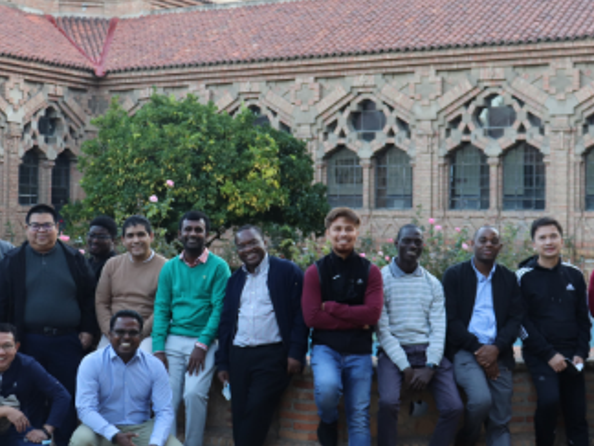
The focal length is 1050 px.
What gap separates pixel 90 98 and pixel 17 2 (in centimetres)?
520

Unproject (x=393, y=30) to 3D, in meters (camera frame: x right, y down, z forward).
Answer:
(2.63, -5.26, 28.62)

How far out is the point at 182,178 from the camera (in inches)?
819

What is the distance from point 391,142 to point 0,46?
11.0m

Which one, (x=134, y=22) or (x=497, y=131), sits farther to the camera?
(x=134, y=22)

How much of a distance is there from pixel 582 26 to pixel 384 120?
18.6 ft

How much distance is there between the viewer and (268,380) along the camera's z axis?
7.04m

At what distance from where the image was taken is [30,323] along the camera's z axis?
7551mm

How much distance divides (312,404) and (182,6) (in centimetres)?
3115

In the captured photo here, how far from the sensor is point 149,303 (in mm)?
7649

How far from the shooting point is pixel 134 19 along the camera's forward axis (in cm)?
3433

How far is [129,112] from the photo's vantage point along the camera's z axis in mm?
30681

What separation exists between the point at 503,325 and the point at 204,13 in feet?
89.6

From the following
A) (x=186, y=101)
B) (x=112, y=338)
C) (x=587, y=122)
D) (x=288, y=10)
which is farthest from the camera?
(x=288, y=10)

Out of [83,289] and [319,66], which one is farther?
[319,66]

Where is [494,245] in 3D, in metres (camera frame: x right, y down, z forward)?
(1.35, 0.15, 7.27)

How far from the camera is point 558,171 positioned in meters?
26.7

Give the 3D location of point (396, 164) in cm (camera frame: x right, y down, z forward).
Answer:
(273, -161, 2881)

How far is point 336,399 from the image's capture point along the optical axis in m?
6.93

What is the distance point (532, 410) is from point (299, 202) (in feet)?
52.8

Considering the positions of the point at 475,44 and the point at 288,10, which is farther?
the point at 288,10

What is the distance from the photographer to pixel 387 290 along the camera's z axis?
7151 mm

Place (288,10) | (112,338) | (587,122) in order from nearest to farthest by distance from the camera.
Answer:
(112,338) < (587,122) < (288,10)
